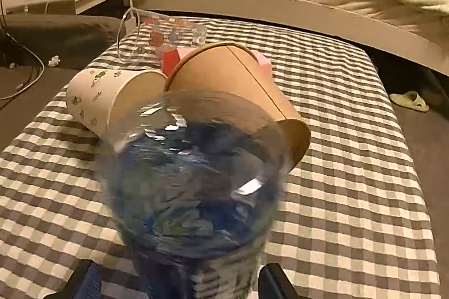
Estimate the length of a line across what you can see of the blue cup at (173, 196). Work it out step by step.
True span: about 6.5 cm
Edge pixels: (97, 171), (270, 229)
Span in pixels = sqrt((270 - 97)^2 + (229 - 171)^2) = 182 px
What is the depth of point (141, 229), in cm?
9.7
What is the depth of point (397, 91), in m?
1.267
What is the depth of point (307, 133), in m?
0.194
